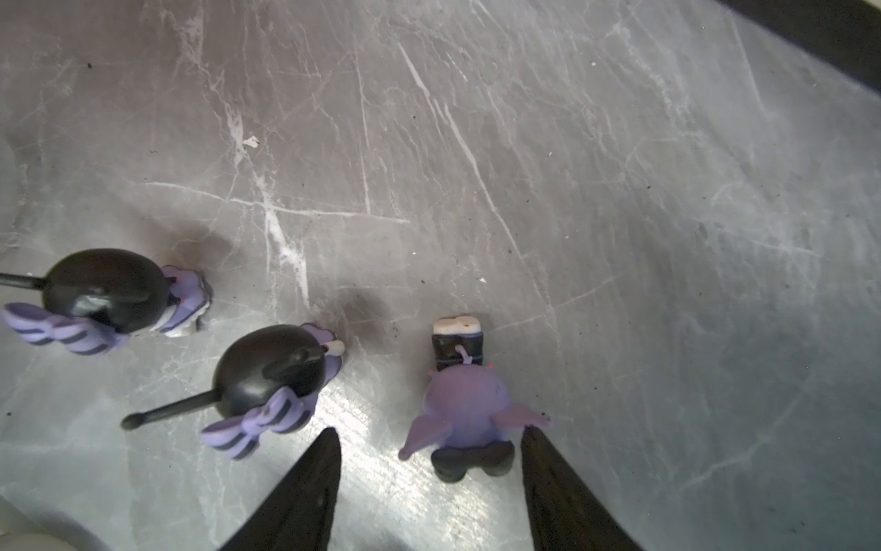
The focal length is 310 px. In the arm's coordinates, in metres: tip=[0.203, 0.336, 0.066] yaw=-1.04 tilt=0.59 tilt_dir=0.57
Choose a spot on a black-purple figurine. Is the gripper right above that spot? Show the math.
Black-purple figurine: at (466, 419)
Where the gripper would land: (433, 431)
Gap right in the image ~ 0.011 m
Gap up in the image ~ 0.001 m
Image right, in the arm's axes = (cos(yaw), sin(yaw)) = (cos(-1.04), sin(-1.04)) = (0.506, -0.862)
Image up, in the arm's axes = (-sin(yaw), cos(yaw)) = (0.862, 0.506)
Move = gap right * image right + gap up * image up = 0.011 * (0.506, -0.862) + 0.001 * (0.862, 0.506) = (0.006, -0.009) m
Target = tip + move = (0.203, 0.336) + (0.006, -0.009) = (0.209, 0.327) m
Distance to move = sqrt(0.006**2 + (-0.009)**2) = 0.011 m
Lined up (within 0.02 m)? 0.011 < 0.02, so yes
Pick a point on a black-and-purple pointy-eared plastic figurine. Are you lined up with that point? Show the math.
Black-and-purple pointy-eared plastic figurine: at (273, 372)
Where the gripper would land: (433, 431)
Gap right in the image ~ -0.050 m
Gap up in the image ~ 0.020 m
Image right, in the arm's axes = (cos(yaw), sin(yaw)) = (cos(-1.04), sin(-1.04)) = (0.506, -0.862)
Image up, in the arm's axes = (-sin(yaw), cos(yaw)) = (0.862, 0.506)
Move = gap right * image right + gap up * image up = -0.050 * (0.506, -0.862) + 0.020 * (0.862, 0.506) = (-0.008, 0.053) m
Target = tip + move = (0.203, 0.336) + (-0.008, 0.053) = (0.195, 0.389) m
Distance to move = sqrt((-0.008)**2 + 0.053**2) = 0.054 m
Lined up (within 0.02 m)? 0.054 >= 0.02, so no
